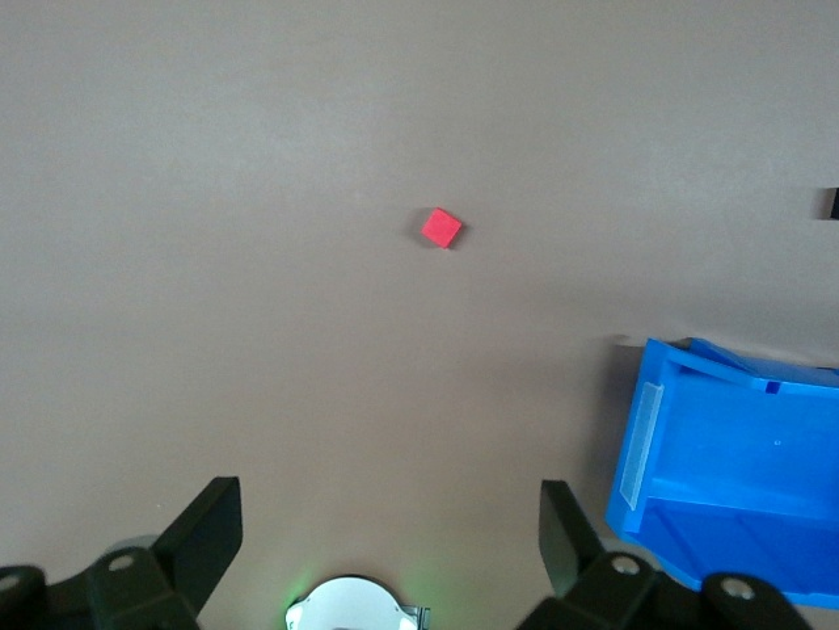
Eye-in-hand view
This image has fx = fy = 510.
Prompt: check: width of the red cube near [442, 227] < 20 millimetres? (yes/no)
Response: No

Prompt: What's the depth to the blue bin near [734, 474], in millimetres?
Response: 645 millimetres

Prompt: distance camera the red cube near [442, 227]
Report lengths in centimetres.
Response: 56.4 centimetres

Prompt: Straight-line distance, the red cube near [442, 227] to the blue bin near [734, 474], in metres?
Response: 0.489 metres

